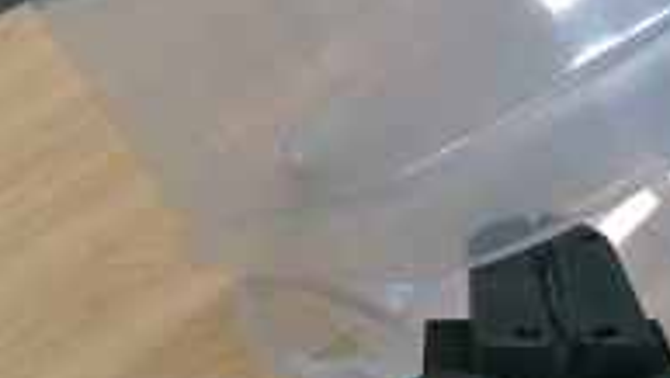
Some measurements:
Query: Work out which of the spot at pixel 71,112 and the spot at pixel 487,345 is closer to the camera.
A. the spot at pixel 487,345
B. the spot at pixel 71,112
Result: A
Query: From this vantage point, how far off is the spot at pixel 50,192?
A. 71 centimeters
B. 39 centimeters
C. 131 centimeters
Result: B
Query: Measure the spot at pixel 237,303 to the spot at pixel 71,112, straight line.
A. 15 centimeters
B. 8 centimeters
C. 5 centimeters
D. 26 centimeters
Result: A
